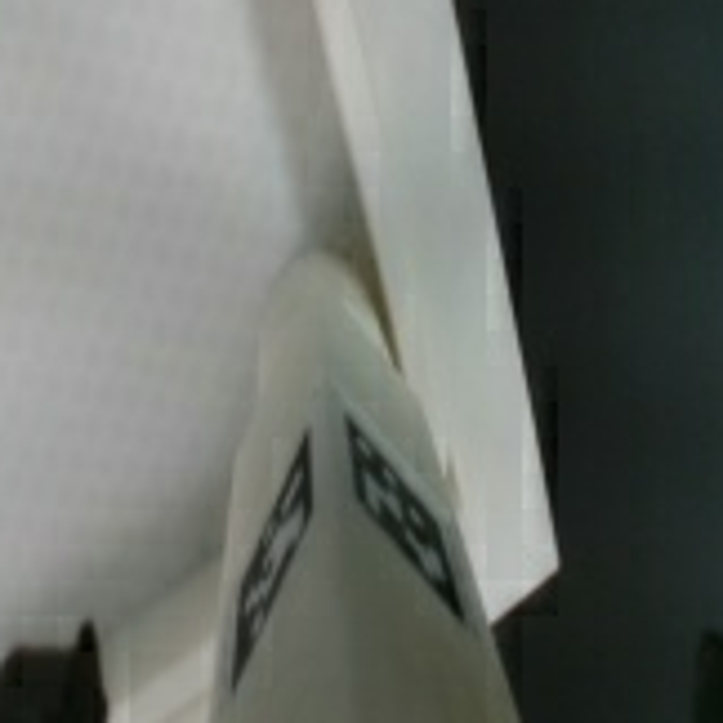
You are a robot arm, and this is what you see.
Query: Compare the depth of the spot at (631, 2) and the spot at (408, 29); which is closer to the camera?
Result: spot at (408, 29)
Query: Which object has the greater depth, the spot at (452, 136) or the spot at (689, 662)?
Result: spot at (689, 662)
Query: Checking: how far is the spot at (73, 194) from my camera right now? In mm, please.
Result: 177
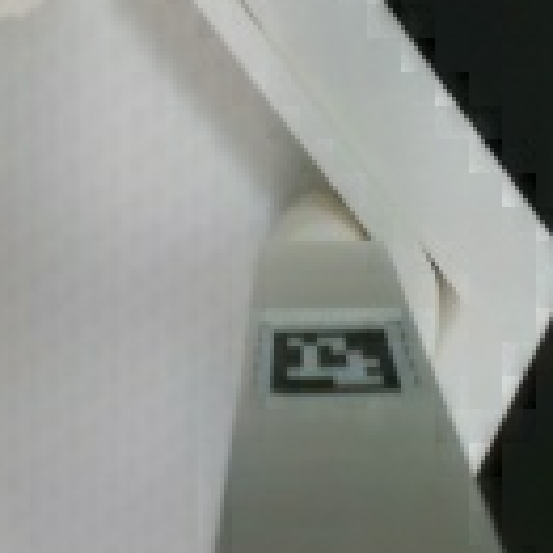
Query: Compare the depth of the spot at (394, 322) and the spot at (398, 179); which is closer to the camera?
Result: spot at (394, 322)
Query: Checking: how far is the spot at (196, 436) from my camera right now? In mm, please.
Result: 205
